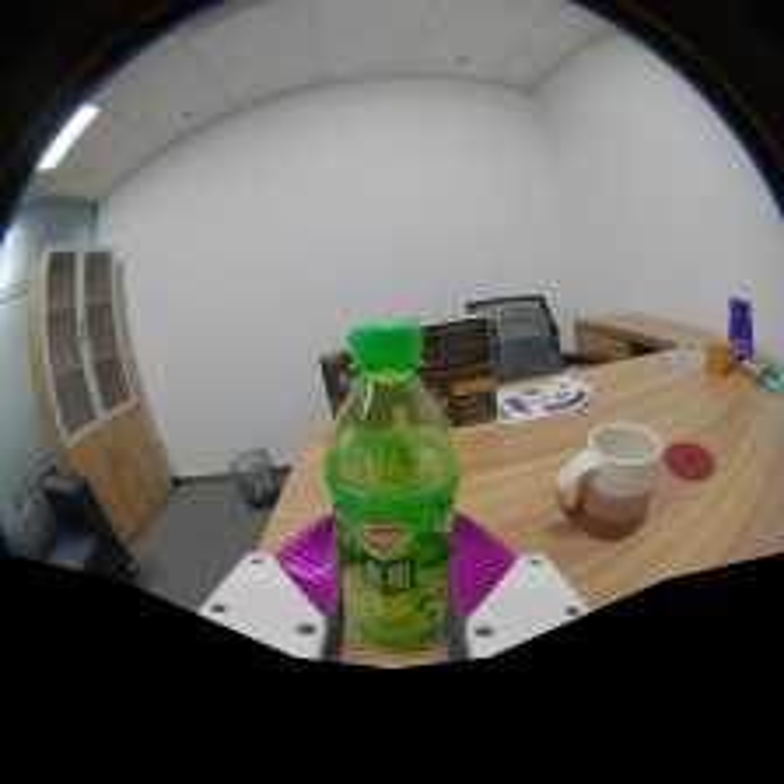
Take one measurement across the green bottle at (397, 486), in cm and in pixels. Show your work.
Physical size ≈ 4.1 cm
Edges: (330, 486), (456, 486)
Apparent size = 456 - 330 = 126 px
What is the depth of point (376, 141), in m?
1.312
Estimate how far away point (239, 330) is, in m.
1.587
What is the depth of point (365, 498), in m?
0.091
